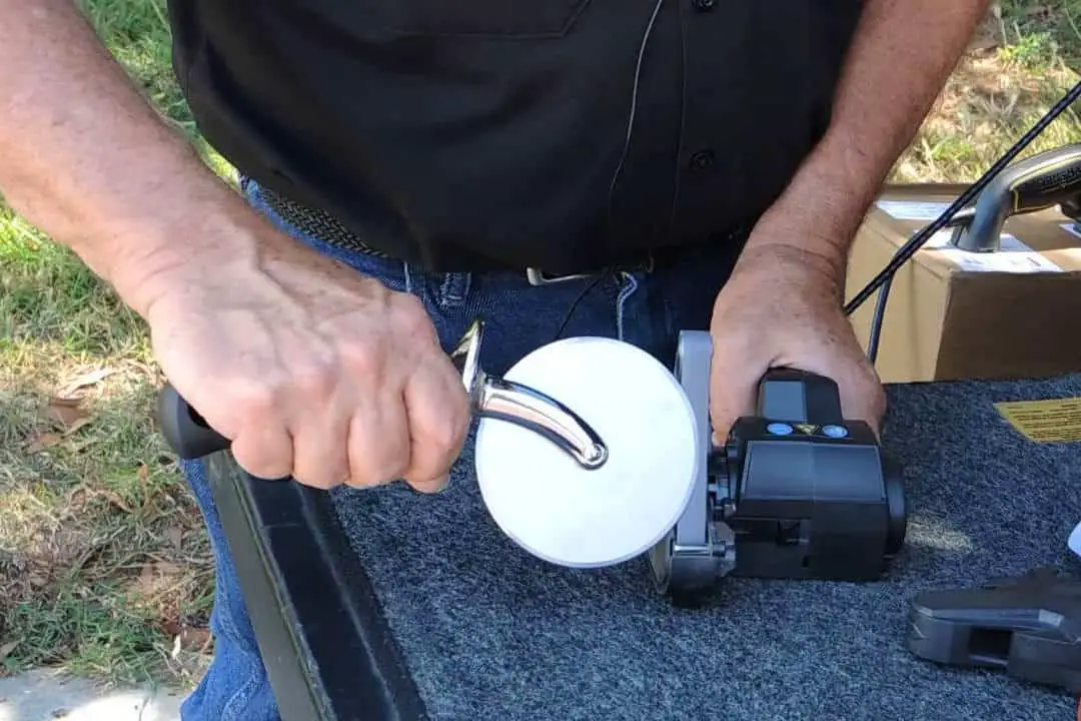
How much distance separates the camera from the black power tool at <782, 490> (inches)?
The camera is 32.7 inches from the black power tool at <782, 490>.
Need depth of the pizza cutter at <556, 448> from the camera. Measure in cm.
It's about 80.3 centimetres away.
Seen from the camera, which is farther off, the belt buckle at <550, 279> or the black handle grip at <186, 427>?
I think the belt buckle.
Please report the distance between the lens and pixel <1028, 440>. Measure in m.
It's 1.048 metres away.
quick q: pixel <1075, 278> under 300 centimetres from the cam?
yes
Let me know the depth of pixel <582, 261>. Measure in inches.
Roughly 40.8 inches from the viewpoint.
